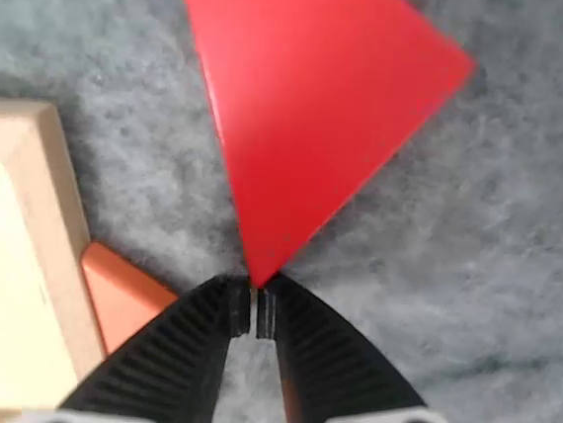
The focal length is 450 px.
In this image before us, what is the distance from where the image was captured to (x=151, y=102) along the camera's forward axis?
0.096 meters

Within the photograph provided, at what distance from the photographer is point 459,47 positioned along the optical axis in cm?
8.9

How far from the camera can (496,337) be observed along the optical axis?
0.133 m

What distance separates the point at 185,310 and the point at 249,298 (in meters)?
0.018

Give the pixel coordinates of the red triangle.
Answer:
(304, 110)

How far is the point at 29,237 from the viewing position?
104 millimetres

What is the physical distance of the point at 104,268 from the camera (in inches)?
4.38

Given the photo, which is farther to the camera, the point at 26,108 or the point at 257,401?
the point at 257,401

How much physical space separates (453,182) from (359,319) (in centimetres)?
4.9

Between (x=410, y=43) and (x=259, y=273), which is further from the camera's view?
(x=259, y=273)

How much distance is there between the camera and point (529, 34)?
8.7 centimetres

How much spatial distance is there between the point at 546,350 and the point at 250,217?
9.9 centimetres

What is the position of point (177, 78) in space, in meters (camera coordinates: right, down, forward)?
(-0.022, -0.028, 0.093)

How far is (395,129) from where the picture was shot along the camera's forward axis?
9.1cm

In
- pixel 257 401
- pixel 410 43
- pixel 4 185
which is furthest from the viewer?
pixel 257 401

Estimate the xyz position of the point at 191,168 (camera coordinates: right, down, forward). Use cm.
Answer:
(-2.1, -1.0, 10.5)

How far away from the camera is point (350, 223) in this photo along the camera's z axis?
11.3 cm
